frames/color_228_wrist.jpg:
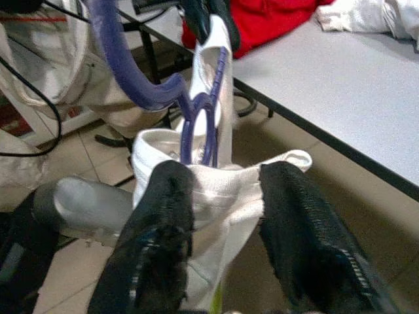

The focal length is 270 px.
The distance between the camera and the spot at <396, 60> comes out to 376 millimeters.
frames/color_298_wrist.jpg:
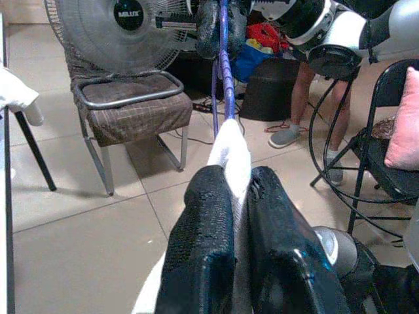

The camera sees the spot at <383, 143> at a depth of 1141 millimeters.
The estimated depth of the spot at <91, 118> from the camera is 949 millimeters.
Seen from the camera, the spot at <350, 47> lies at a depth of 313 millimeters.
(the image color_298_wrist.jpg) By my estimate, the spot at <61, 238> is 999 millimeters from the camera.
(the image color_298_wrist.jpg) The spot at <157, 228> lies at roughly 1077 millimeters from the camera.
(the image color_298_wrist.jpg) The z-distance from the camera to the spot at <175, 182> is 1266 millimeters.
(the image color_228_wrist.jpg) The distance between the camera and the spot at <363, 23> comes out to 447 millimeters.
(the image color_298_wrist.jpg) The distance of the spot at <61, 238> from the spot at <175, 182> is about 518 millimeters.
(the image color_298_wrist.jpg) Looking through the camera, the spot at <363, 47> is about 308 millimeters away.
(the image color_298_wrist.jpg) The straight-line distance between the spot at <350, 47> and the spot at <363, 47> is 14 millimeters.
